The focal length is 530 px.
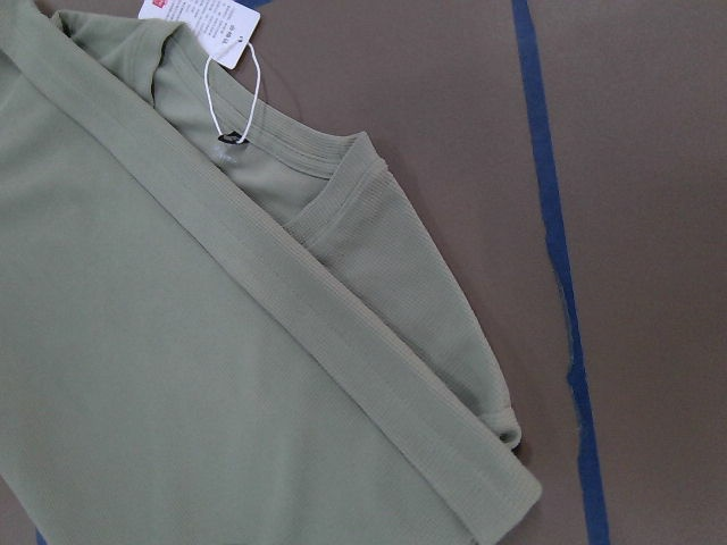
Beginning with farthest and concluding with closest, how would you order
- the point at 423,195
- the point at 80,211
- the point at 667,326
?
the point at 80,211
the point at 423,195
the point at 667,326

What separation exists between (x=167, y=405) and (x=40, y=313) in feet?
0.44

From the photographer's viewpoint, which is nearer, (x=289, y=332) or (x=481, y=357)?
(x=481, y=357)

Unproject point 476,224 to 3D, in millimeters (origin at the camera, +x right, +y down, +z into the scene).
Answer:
(61, -25, 285)

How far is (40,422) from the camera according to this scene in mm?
379

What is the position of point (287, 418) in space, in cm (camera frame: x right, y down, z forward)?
(-4.6, 8.8, 31.4)

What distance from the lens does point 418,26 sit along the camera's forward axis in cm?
30.2

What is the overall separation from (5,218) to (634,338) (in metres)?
0.45

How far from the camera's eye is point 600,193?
0.867ft

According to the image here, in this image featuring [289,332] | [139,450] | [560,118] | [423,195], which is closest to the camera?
[560,118]

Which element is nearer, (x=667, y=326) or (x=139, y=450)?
(x=667, y=326)

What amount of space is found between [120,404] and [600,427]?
0.30 metres

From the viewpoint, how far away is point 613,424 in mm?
258

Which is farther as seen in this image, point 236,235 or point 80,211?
point 80,211

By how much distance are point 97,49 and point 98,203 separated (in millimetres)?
114

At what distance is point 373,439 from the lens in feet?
0.98

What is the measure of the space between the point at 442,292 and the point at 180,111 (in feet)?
0.69

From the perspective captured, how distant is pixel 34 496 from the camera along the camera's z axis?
371 millimetres

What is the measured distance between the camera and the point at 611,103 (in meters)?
0.26

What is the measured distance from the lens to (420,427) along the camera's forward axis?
284mm

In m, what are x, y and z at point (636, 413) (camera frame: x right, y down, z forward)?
(0.132, 0.069, 0.254)

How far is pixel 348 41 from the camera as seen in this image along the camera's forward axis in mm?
317

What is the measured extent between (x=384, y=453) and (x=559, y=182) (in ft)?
0.57
